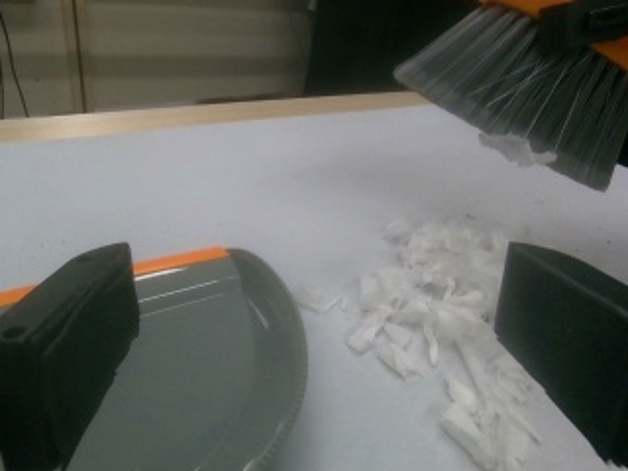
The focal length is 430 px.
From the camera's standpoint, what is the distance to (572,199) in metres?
0.454

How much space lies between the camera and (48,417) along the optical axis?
0.191ft

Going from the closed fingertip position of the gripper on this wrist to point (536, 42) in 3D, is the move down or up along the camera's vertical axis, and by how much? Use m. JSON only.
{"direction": "up", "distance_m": 0.112}

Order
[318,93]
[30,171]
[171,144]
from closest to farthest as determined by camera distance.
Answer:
1. [30,171]
2. [171,144]
3. [318,93]

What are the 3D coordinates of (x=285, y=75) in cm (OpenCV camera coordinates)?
(-12.2, -67.1, 178.2)

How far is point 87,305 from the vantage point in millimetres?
67

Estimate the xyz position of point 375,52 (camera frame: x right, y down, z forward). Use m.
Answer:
(0.207, -0.624, 1.470)

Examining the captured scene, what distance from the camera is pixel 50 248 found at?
237 millimetres

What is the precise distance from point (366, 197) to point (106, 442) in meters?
0.267

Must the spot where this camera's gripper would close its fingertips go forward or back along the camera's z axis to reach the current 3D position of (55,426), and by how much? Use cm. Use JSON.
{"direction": "back", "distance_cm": 5.4}

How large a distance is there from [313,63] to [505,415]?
1.618m

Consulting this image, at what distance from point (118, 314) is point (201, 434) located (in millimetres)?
114

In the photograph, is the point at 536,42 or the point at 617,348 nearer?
the point at 617,348

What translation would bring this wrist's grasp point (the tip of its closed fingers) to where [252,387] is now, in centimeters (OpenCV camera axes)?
(-2.8, 6.2, 7.9)

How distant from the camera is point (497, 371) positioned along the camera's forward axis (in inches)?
9.34

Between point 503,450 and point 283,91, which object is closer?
point 503,450

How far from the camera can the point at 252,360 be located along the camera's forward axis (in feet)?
0.674

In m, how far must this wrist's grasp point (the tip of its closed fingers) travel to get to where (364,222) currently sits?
0.223

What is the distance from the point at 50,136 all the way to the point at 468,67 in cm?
36.3

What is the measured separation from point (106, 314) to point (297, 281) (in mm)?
190

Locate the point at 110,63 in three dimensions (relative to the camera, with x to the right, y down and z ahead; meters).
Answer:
(-0.662, -0.561, 1.330)

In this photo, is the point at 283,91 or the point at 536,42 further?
the point at 283,91

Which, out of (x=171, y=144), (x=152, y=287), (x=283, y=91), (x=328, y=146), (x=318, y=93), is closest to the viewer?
(x=152, y=287)

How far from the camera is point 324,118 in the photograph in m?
0.505

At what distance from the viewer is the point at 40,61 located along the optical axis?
46.13 inches

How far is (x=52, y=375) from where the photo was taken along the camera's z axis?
0.191 ft

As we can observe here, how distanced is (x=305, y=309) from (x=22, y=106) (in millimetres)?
1314
